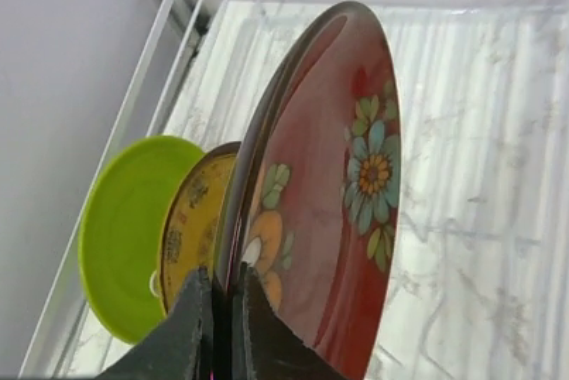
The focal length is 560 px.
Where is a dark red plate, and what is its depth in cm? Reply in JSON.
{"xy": [314, 198], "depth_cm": 18.7}
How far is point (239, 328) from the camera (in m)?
0.10
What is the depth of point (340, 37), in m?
0.17
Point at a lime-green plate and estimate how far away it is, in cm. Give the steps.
Pixel: (134, 188)
Opposite edges: (107, 326), (154, 137)
Apparent span = √((154 - 107)² + (326 - 137)²) = 195 px
True span ≈ 13.0 cm
Distance = focal length · true span / apparent span = 560 · 13.0 / 195 = 37.3 cm
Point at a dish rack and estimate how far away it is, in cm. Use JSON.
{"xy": [499, 19], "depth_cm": 45.1}
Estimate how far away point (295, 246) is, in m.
0.18
